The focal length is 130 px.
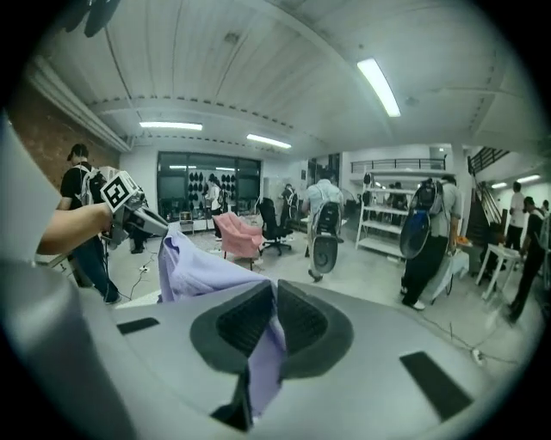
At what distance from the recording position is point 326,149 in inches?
147.29

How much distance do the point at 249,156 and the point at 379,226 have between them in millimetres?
4398

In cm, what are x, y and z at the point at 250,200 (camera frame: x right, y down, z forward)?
(-89.8, -66.0, 484.1)

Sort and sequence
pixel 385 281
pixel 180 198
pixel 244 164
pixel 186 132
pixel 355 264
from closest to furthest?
pixel 385 281
pixel 355 264
pixel 186 132
pixel 180 198
pixel 244 164

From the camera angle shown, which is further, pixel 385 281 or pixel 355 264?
pixel 355 264

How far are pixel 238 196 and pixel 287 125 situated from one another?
282.7 centimetres

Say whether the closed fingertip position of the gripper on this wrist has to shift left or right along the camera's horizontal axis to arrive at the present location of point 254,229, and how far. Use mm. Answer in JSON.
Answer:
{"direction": "left", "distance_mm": 355}

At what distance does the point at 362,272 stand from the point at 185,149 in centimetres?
527.6

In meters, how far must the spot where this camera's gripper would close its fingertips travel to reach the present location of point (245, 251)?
1.901

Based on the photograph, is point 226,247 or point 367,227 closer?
point 226,247

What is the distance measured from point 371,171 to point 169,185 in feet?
17.745

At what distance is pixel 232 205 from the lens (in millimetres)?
4481

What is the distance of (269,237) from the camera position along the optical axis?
95.74 inches

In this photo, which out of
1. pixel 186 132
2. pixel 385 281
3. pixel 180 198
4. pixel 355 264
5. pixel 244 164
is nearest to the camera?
pixel 385 281

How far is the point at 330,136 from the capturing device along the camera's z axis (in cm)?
294.8

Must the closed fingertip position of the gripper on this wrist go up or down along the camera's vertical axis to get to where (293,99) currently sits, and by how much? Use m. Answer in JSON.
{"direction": "up", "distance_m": 2.058}

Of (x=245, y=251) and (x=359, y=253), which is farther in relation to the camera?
(x=359, y=253)

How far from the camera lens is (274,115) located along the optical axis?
2266mm

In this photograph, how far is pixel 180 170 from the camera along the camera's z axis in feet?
11.130

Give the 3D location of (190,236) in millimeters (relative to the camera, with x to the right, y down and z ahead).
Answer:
(-2358, 529, 3257)

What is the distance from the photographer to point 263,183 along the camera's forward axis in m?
4.566

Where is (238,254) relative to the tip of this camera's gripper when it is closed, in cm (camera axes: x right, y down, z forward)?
(-56.2, 52.2, 183.0)

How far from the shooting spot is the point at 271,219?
237.2cm

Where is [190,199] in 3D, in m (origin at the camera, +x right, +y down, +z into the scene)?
(-2.686, -0.585, 3.712)

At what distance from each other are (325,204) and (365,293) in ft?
4.234

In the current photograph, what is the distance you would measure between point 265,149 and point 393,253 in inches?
190.53

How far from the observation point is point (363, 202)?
2.518 meters
